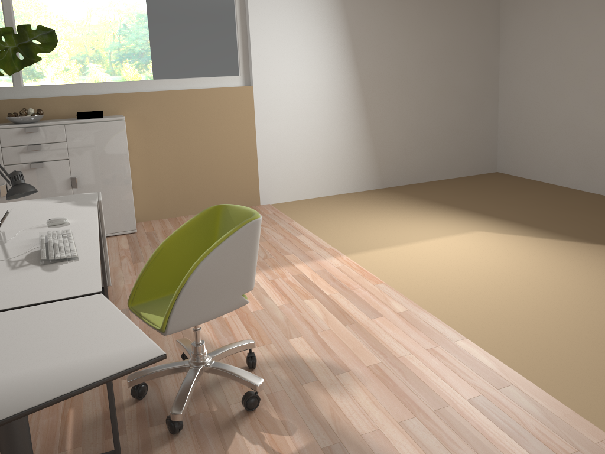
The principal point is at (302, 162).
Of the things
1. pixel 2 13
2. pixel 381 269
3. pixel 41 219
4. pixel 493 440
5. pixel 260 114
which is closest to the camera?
pixel 493 440

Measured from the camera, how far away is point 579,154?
18.7 feet

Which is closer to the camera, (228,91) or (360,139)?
(228,91)

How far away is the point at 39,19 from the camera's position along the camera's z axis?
478cm

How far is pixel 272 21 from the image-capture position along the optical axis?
5.48 m

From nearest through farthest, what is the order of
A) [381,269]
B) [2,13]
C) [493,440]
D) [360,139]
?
1. [493,440]
2. [381,269]
3. [2,13]
4. [360,139]

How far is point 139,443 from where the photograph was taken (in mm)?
2063

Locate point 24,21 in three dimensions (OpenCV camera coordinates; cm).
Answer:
(-253, -128, 474)

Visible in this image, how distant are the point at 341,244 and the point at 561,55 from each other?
3.49 m

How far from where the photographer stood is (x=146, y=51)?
16.9 feet

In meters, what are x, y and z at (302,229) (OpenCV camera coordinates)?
(0.00, 0.61, 4.77)

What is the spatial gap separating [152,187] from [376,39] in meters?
2.97

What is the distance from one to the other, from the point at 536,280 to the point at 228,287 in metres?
2.24

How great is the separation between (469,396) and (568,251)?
2.13 m

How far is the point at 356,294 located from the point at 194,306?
1490mm

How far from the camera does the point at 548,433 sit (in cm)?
201

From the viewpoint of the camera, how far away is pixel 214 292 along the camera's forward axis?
2161mm

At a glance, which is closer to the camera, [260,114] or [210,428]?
[210,428]

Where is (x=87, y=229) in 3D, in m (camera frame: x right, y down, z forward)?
(-1.08, 0.34, 2.61)

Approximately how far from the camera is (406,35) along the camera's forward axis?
611 centimetres

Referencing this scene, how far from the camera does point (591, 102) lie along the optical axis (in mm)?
5499

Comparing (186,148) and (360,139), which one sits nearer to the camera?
(186,148)

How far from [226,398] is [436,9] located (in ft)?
17.1
